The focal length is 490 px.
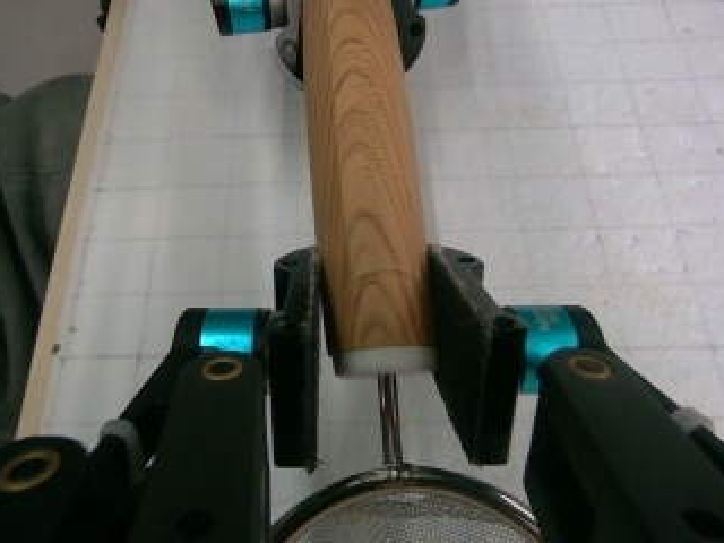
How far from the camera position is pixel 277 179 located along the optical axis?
166 millimetres

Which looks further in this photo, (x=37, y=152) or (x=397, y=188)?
(x=37, y=152)

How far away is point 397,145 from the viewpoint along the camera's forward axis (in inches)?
3.56

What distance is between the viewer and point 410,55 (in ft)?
0.442

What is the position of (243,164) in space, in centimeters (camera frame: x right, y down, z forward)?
(-4.2, -3.8, 16.9)

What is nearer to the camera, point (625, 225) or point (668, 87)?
point (625, 225)

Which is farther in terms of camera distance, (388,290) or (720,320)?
(720,320)

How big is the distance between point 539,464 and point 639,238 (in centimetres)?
11.3

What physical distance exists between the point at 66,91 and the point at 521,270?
0.270 m

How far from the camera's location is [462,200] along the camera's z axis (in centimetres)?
16.5

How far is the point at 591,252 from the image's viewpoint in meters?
0.159

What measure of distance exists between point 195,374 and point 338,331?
0.088 ft

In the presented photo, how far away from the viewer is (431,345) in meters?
0.085

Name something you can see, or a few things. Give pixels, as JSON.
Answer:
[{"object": "fine mesh bowl", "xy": [403, 521]}]

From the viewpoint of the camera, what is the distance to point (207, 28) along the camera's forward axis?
0.194 m

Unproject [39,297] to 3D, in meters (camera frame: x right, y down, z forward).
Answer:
(-0.165, 0.013, 0.239)

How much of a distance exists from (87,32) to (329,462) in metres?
1.271

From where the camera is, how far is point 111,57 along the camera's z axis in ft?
0.618
